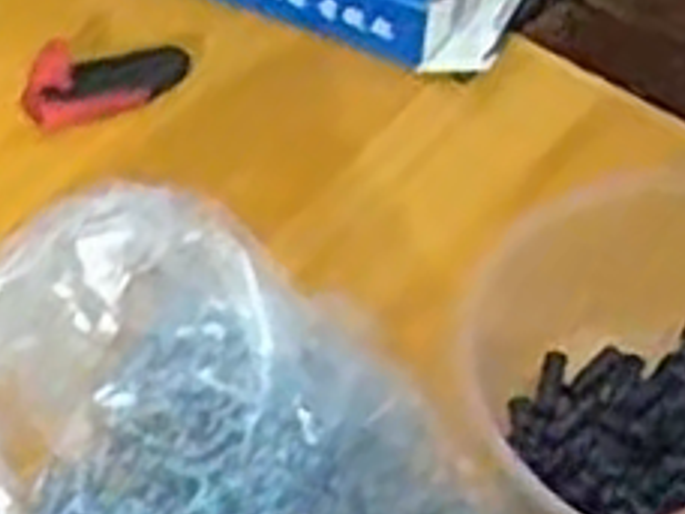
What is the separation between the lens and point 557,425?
559 millimetres

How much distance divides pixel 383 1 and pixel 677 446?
19.8cm

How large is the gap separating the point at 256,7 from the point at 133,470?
0.670ft

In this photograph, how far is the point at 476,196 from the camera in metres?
0.653

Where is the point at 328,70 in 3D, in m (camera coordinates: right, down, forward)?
(-0.005, -0.067, 0.662)

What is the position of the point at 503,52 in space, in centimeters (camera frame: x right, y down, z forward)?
(5.9, -7.5, 67.5)

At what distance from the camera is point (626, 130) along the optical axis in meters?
0.655

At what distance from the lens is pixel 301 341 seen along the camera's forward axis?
1.797 ft

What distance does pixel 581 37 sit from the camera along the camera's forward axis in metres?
1.161

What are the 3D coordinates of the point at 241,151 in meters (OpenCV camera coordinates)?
(-0.035, -0.037, 0.637)

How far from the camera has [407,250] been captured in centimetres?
62.1

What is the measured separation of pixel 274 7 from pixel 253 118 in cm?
5.6

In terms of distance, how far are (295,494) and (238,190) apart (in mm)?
137

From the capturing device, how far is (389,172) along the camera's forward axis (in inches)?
25.41

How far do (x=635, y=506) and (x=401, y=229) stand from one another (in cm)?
13.7

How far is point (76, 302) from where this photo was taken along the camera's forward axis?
521 mm

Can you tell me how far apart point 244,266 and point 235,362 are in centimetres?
3.6

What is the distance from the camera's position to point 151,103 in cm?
64.2
